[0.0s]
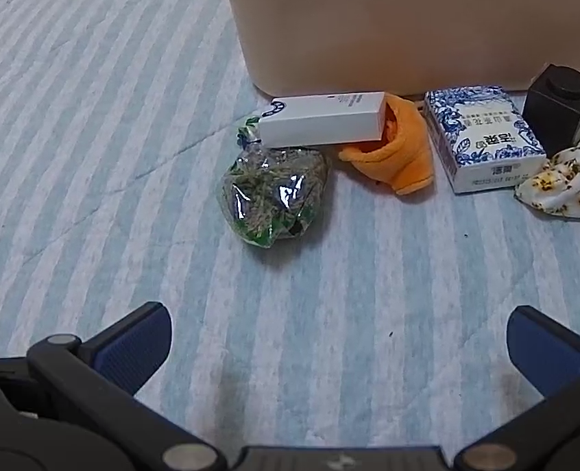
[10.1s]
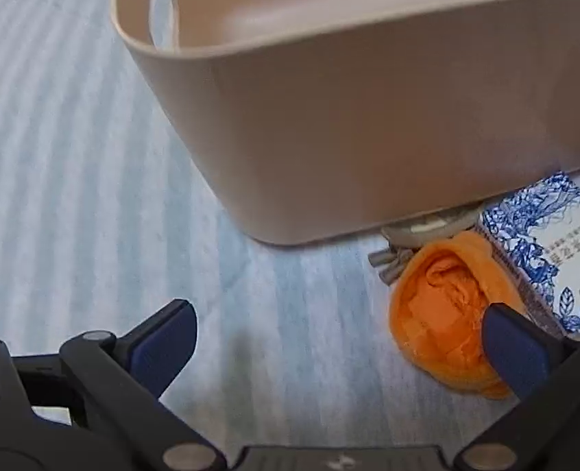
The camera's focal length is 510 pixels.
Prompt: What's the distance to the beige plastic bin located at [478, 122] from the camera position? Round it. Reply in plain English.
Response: From where the picture was taken, the beige plastic bin located at [478, 122] is about 15 cm away.

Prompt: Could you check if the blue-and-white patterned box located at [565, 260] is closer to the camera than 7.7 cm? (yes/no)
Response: no

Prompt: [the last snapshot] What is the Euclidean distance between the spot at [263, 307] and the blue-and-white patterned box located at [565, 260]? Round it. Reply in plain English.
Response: The estimated distance from the blue-and-white patterned box located at [565, 260] to the spot at [263, 307] is 12 cm.

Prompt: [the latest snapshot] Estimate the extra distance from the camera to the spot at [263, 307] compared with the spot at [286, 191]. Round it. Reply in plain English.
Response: The difference in camera distance, the spot at [263, 307] minus the spot at [286, 191], is 3 cm.

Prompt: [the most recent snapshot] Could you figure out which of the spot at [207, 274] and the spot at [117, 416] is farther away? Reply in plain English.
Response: Depth comparison of the spot at [207, 274] and the spot at [117, 416]: the farther is the spot at [207, 274].

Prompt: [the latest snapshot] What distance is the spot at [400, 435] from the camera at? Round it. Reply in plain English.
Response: Looking through the camera, the spot at [400, 435] is about 17 cm away.

